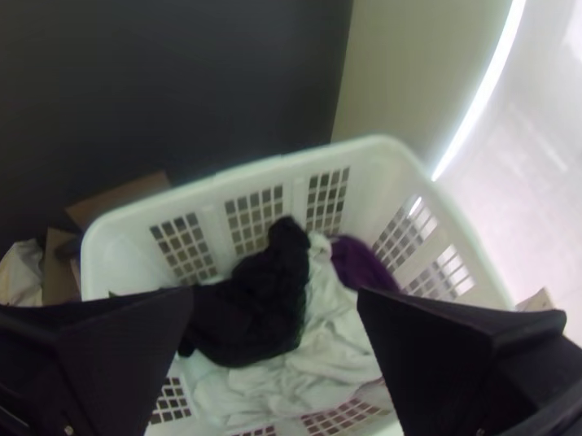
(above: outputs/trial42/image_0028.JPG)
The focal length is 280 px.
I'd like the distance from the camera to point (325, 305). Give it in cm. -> Approx. 49.8 cm.
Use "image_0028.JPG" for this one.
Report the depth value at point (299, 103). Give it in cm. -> Approx. 105.8 cm.
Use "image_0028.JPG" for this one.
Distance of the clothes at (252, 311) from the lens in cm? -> Approx. 43.1 cm.
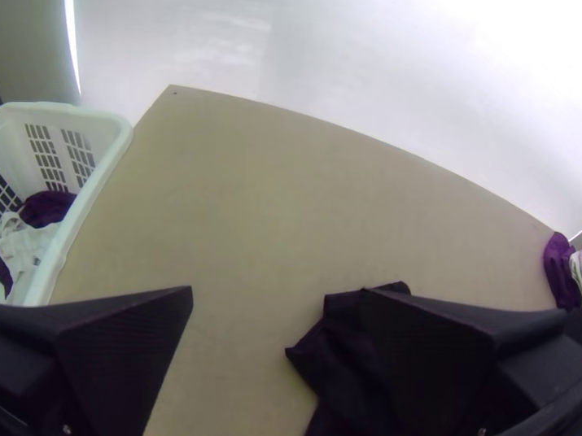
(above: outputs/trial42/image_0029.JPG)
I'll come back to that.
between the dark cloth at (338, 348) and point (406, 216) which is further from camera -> Point (406, 216).
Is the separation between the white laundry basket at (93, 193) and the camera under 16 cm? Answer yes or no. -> No.
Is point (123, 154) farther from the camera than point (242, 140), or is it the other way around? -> Point (242, 140).
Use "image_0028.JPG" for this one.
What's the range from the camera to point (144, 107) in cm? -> Approx. 80.5 cm.
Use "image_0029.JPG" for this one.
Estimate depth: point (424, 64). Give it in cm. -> Approx. 44.5 cm.
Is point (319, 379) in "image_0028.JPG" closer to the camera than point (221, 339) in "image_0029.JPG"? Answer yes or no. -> No.
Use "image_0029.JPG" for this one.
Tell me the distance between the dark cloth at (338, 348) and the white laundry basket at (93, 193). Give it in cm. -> Approx. 32.4 cm.
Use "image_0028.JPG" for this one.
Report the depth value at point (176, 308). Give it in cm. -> Approx. 8.9 cm.
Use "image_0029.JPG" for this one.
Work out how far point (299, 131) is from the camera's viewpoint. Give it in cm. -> Approx. 43.6 cm.
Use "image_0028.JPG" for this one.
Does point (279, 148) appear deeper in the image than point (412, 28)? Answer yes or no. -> Yes.
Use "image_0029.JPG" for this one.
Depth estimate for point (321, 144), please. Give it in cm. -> Approx. 43.1 cm.
